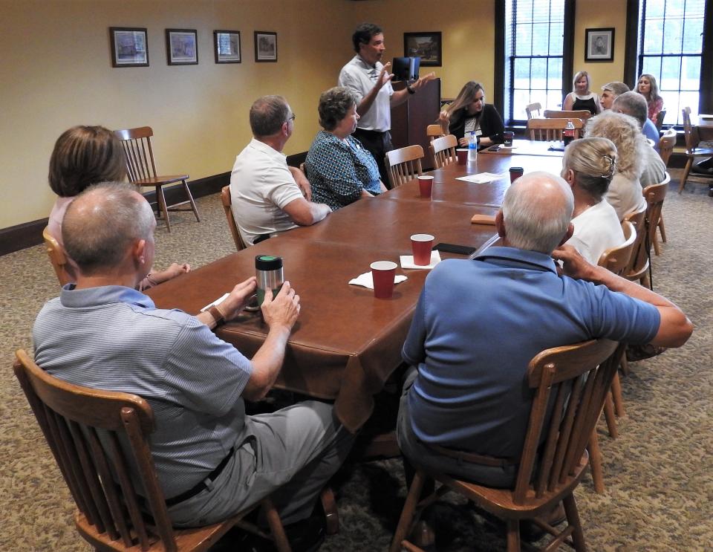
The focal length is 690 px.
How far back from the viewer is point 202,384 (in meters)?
1.47

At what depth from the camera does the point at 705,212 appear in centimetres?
618

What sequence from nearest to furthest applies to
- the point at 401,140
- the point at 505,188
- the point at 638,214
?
the point at 638,214 < the point at 505,188 < the point at 401,140

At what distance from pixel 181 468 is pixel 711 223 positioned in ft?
18.1

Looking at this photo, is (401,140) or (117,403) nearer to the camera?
(117,403)

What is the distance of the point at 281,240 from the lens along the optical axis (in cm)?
275

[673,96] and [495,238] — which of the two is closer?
[495,238]

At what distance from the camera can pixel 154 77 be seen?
6629mm

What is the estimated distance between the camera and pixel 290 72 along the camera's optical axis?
865 cm

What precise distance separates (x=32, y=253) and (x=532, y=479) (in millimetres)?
4886

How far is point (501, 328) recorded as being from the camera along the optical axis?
1500 mm

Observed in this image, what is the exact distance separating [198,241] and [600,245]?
3.92 m

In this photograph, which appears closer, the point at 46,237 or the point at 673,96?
the point at 46,237

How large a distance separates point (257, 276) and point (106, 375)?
2.04 ft

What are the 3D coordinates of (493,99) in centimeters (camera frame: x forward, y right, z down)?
(941, 188, -243)

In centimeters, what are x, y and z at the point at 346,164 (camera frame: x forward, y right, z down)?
(349, -5, -57)

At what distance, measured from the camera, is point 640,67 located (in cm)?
859

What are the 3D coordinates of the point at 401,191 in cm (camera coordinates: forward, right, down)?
(368, 24, -45)

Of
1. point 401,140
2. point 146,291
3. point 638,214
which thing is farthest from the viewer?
point 401,140

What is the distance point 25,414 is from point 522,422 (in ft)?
7.55

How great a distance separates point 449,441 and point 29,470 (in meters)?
1.73

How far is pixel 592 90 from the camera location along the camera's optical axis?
29.0ft

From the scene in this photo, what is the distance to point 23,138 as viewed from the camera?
5504 mm
